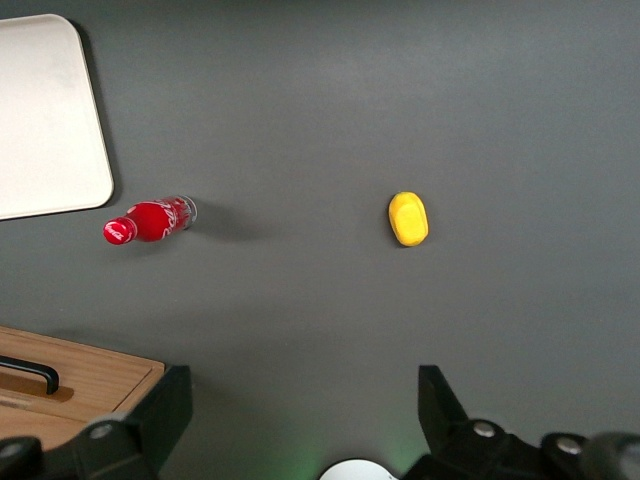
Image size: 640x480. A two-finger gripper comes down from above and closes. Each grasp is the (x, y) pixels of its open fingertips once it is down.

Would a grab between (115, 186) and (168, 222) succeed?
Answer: No

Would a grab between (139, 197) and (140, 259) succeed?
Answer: Yes

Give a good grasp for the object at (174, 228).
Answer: [[128, 204], [145, 246]]

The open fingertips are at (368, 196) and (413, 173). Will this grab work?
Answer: No

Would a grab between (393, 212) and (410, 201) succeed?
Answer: No

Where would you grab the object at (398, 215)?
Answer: [[382, 222], [428, 213]]

